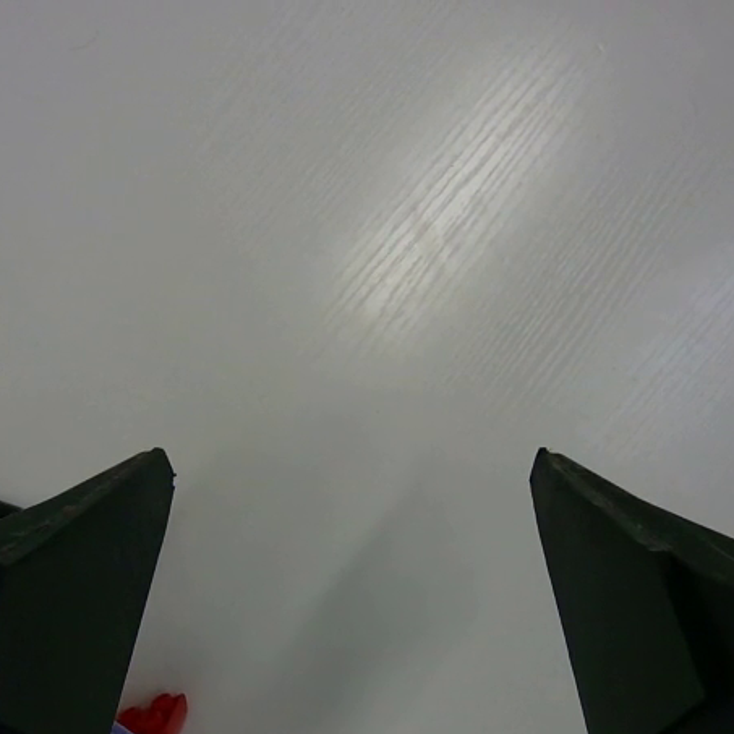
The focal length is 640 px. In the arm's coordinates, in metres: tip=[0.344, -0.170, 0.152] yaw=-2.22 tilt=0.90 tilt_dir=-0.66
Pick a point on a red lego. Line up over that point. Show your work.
Red lego: pixel (156, 720)
Where the gripper would land: (356, 438)
Error right in the image: about -0.087 m
Error up in the image: about -0.119 m
Image right, in the arm's axes = (cos(yaw), sin(yaw)) = (cos(-2.22), sin(-2.22)) = (-0.605, -0.797)
Image up, in the arm's axes = (-sin(yaw), cos(yaw)) = (0.797, -0.605)
Move = error right * image right + error up * image up = -0.087 * (-0.605, -0.797) + (-0.119) * (0.797, -0.605) = (-0.042, 0.141) m
Goal = tip + move = (0.344, -0.170) + (-0.042, 0.141) = (0.302, -0.029) m
Length of the move = sqrt((-0.042)^2 + 0.141^2) = 0.147 m
Lined up before the move (within 0.02 m)? 0.147 >= 0.02, so no
